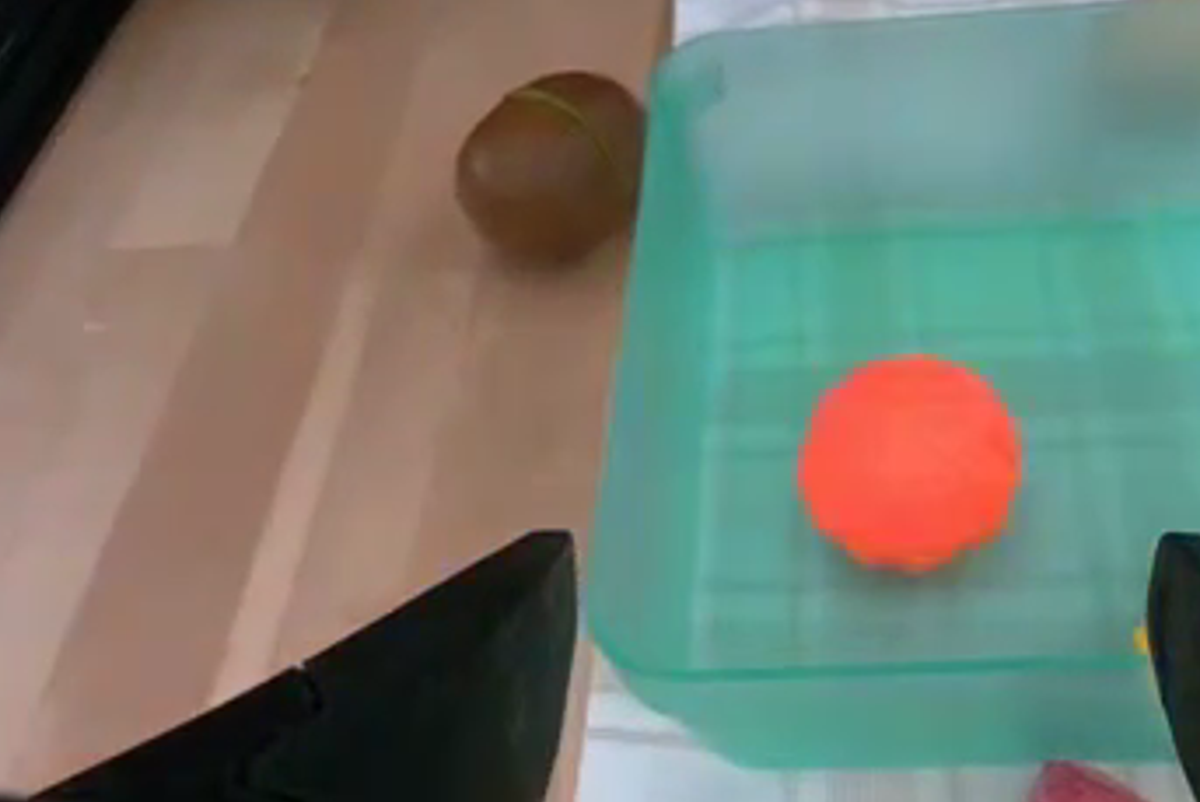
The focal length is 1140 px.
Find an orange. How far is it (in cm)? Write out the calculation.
Pixel: (907, 478)
Opposite edges: (799, 462), (1019, 462)
Span in pixels = 1019 - 799 = 220 px
Actual span ~ 5.1 cm
Distance from the camera = focal length * actual span / span in pixels = 1140 * 5.1 / 220 = 26.4 cm
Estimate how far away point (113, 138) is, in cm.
43.5
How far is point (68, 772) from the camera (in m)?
0.273
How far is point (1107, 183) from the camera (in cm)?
34.1
